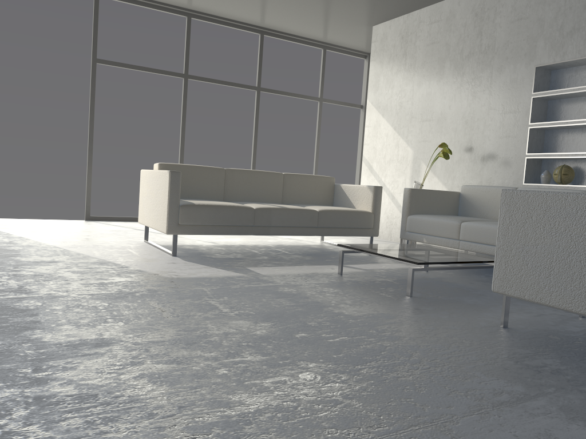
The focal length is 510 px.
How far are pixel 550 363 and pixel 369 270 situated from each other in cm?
181

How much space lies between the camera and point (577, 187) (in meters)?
3.88

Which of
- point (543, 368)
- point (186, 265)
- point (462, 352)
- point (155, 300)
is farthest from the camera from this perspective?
point (186, 265)

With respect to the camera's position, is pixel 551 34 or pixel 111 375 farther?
pixel 551 34

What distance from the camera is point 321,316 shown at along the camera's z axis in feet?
7.07

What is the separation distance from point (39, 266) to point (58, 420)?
196 centimetres

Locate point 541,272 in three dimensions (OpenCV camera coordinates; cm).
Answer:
(96, 21, 196)

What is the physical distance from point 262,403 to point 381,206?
4.73 meters

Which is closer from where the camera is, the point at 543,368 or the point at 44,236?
the point at 543,368

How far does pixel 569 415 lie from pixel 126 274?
86.7 inches

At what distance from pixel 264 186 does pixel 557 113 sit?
101 inches

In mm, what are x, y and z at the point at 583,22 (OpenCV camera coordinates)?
(2219, -1510, 3877)

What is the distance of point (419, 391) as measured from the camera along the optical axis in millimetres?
1414

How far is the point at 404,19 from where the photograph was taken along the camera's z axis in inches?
220

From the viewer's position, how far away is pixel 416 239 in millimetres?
4191

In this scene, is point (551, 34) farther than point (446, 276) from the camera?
Yes

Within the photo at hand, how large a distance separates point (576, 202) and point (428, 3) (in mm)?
3994

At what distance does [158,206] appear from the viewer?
144 inches

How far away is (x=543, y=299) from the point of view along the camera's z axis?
195cm

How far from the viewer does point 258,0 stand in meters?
5.45

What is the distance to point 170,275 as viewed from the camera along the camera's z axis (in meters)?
2.84

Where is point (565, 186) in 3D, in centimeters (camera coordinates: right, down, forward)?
(213, -26, 397)

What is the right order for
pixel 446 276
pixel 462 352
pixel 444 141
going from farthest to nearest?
pixel 444 141
pixel 446 276
pixel 462 352
